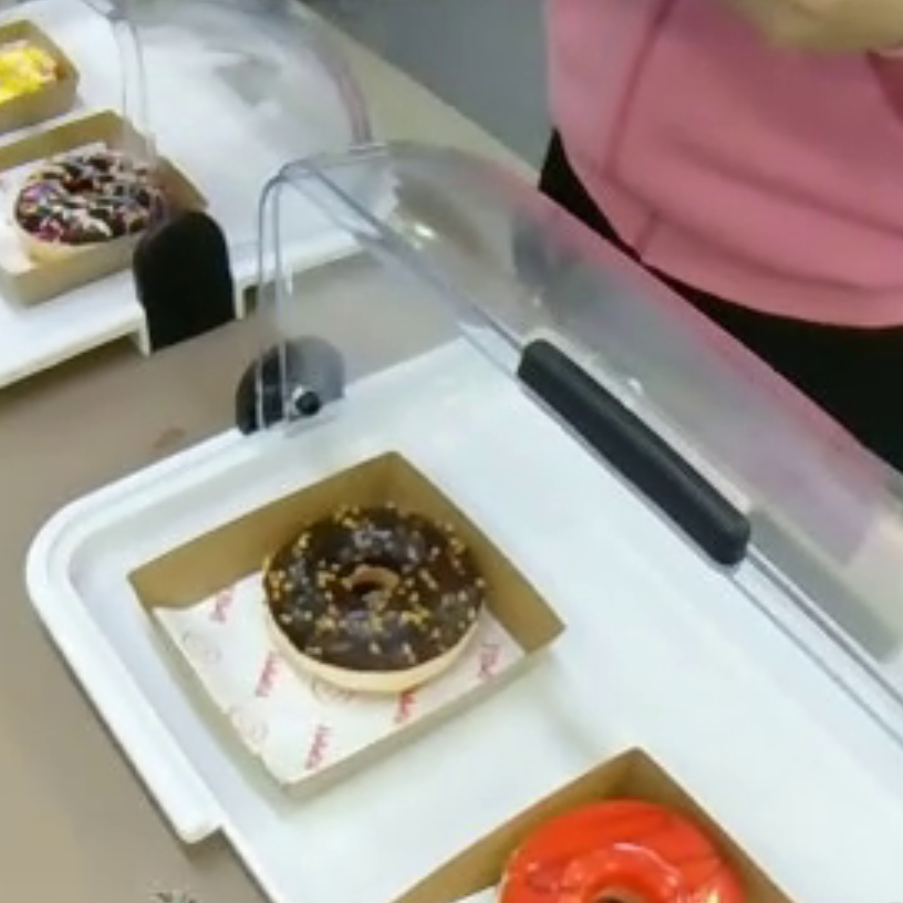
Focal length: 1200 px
<question>If the red donut located at [615, 858] and the nut-topped chocolate donut located at [370, 592] were swept leftward together in the camera's view, which of the nut-topped chocolate donut located at [370, 592] or the red donut located at [615, 858] would be at the back, liable to be bumped from behind?</question>
<answer>the red donut</answer>
<question>To move the view from the nut-topped chocolate donut located at [370, 592] over to the red donut located at [615, 858], should the camera pan left or right?</question>
<answer>right</answer>
